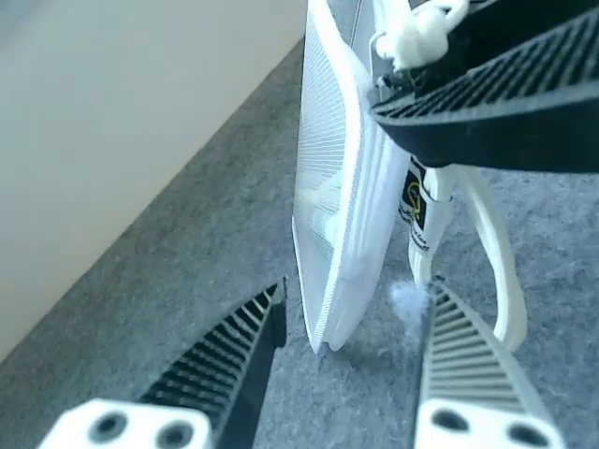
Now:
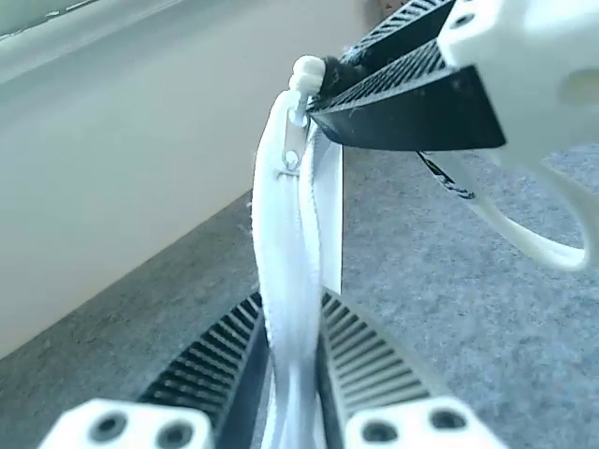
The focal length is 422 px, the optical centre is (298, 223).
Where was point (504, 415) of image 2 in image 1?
[579, 282]
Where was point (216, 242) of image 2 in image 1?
[252, 142]
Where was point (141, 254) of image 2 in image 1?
[181, 166]
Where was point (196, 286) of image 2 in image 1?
[241, 191]
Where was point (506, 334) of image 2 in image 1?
[579, 197]
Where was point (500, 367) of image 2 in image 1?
[573, 232]
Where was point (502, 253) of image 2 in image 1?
hidden
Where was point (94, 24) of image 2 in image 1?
out of view
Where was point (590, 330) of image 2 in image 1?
out of view
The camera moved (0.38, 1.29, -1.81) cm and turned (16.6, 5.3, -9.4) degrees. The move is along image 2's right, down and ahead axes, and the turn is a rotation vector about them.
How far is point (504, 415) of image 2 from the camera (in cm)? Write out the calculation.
Match in image 1: (579, 282)
Lens distortion: small
Corrected for the turn = (579, 282) rotated by (-16.6, -5.3, 9.4) degrees = (527, 454)
Shift in y = 454 - 415 = 39 px
Pixels from centre = 454 - 223 = 231 px
Depth = (focal length * move down - pixels from centre * move ahead) / shift = (422 * 1.29 - 231 * (-1.81)) / 39 = (544.38 - (-418.11)) / 39 = 962.49 / 39 = 24.7 cm
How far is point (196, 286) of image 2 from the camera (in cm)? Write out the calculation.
Match in image 1: (241, 191)
Lens distortion: small
Corrected for the turn = (241, 191) rotated by (-16.6, -5.3, 9.4) degrees = (195, 302)
Shift in y = 302 - 286 = 16 px
Pixels from centre = 302 - 223 = 79 px
Depth = (focal length * move down - pixels from centre * move ahead) / shift = (422 * 1.29 - 79 * (-1.81)) / 16 = (544.38 - (-142.99)) / 16 = 687.37 / 16 = 43.0 cm
